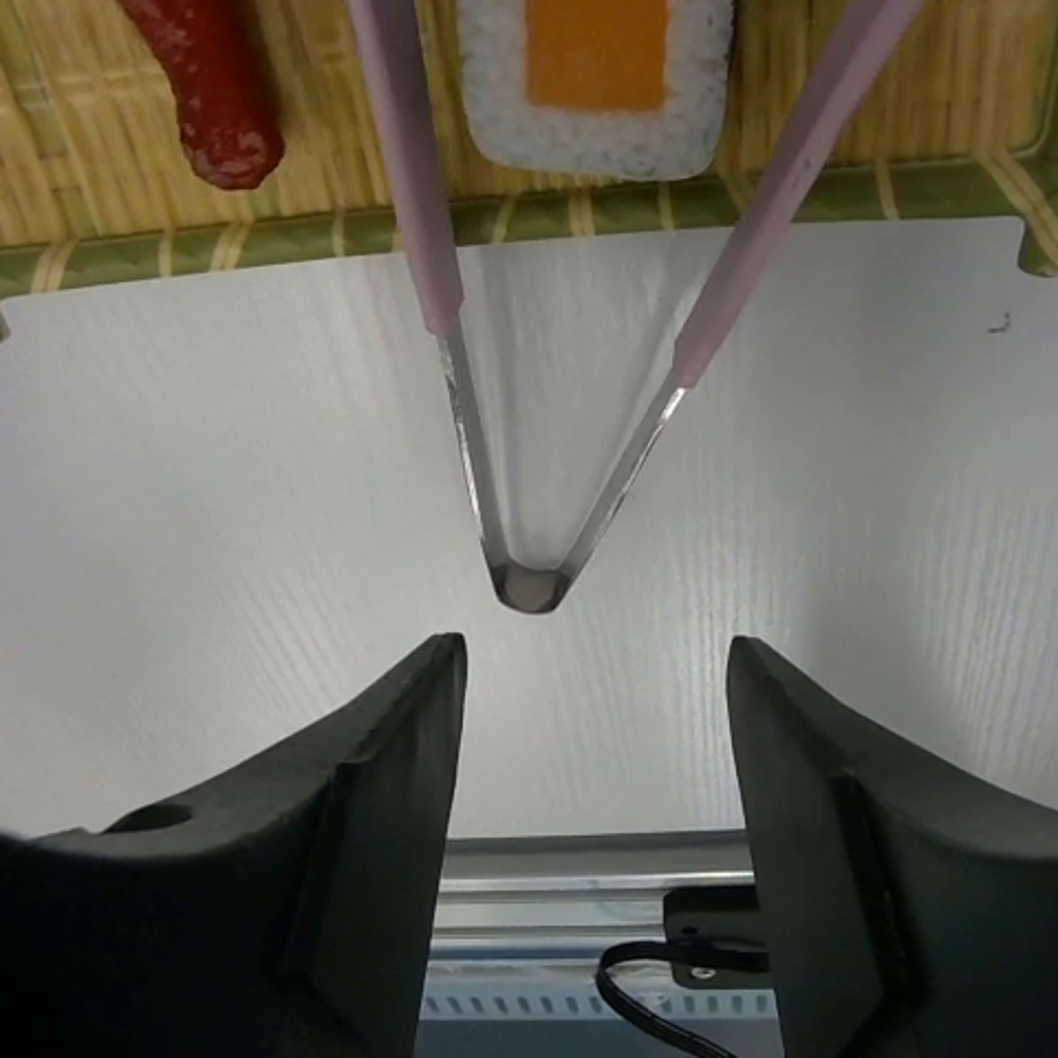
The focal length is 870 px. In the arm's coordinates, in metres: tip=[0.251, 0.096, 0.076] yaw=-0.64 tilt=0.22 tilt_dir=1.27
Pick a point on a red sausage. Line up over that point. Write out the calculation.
Red sausage: pixel (230, 133)
Where the gripper would land: (617, 440)
Gap right in the picture: about -0.061 m
Gap up in the picture: about 0.075 m
Picture right, in the arm's axes = (cos(yaw), sin(yaw)) = (cos(-0.64), sin(-0.64)) = (0.802, -0.597)
Picture up, in the arm's axes = (-sin(yaw), cos(yaw)) = (0.597, 0.802)
Move = gap right * picture right + gap up * picture up = -0.061 * (0.802, -0.597) + 0.075 * (0.597, 0.802) = (-0.004, 0.097) m
Goal = tip + move = (0.251, 0.096) + (-0.004, 0.097) = (0.247, 0.193) m
Length of the move = sqrt((-0.004)^2 + 0.097^2) = 0.097 m
Lined up before moving (within 0.02 m)? 0.097 >= 0.02, so no
